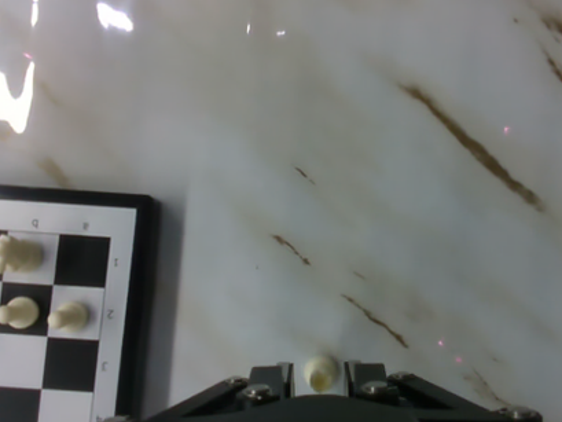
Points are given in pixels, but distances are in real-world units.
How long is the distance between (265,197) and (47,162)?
4.13 inches

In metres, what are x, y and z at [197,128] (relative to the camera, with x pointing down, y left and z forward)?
(-0.040, 0.040, 0.304)

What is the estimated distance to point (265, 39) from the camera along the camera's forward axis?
0.31 meters

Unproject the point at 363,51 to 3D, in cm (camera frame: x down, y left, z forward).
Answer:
(-7.9, -4.1, 30.3)

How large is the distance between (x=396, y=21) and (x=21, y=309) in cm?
21.9

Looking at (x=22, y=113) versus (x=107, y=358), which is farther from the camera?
(x=22, y=113)

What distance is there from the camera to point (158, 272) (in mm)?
299

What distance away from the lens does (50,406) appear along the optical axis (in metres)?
0.28

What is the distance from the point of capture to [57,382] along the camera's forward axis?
0.28 metres

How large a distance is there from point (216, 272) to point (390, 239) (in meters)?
0.09

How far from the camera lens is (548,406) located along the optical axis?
0.933 ft

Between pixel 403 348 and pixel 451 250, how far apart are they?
0.05 metres

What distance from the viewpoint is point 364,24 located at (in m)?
0.30

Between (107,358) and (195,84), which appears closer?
(107,358)

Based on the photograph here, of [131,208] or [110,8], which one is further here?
[110,8]

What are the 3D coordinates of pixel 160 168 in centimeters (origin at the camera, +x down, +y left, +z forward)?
(-2.1, 5.8, 30.3)

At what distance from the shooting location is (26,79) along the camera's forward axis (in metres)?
0.31

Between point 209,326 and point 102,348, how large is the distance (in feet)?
0.15

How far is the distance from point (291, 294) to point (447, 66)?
135mm

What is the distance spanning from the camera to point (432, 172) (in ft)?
0.97

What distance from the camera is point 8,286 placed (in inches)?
11.25
